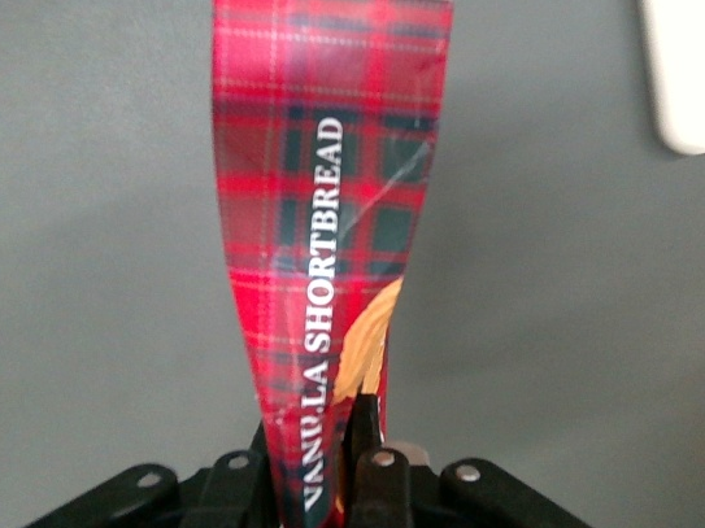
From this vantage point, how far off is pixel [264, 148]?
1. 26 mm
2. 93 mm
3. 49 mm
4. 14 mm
2
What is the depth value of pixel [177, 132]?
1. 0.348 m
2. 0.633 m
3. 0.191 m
1
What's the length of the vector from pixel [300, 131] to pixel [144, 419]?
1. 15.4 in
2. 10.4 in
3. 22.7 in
1
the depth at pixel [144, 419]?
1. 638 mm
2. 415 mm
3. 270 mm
2
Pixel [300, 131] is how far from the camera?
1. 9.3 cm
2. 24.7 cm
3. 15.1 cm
1
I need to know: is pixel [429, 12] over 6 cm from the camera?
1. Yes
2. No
1
